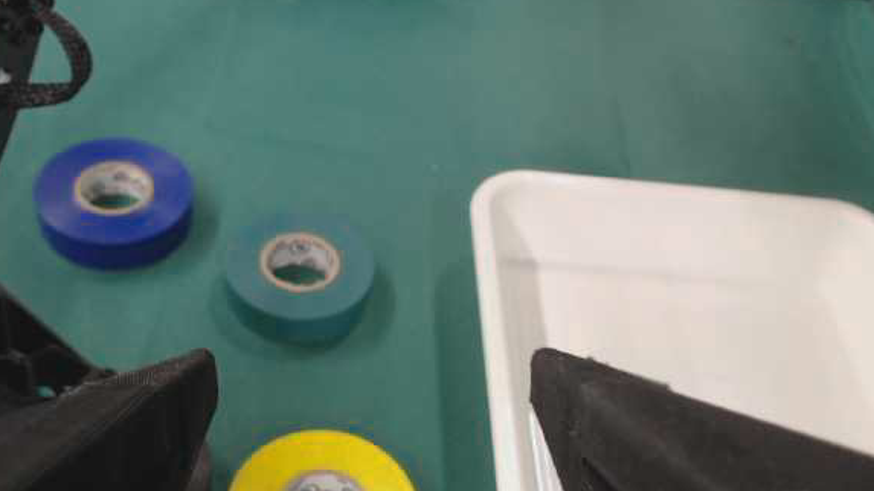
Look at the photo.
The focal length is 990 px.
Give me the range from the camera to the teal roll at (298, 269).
18.8 inches.

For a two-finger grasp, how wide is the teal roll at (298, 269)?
2.6 inches.

